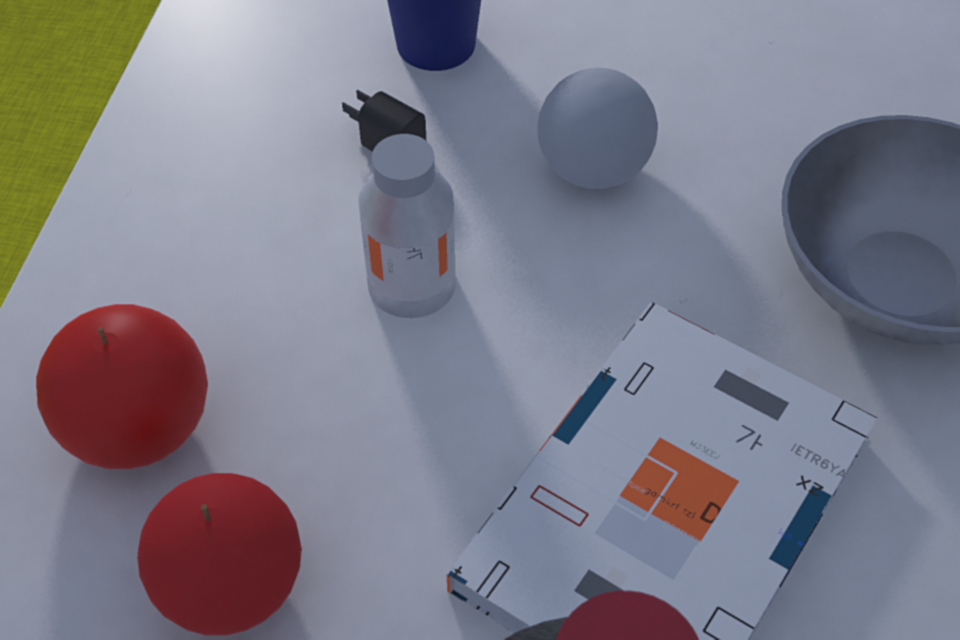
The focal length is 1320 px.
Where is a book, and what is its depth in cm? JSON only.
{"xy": [667, 487], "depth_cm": 61.5}
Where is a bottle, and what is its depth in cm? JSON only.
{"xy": [408, 229], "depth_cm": 64.0}
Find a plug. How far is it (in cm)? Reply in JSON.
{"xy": [384, 118], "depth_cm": 73.7}
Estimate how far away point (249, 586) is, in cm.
55.1
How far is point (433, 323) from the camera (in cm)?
69.5
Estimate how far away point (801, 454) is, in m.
0.62
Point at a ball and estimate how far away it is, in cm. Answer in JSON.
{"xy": [597, 128], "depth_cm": 69.9}
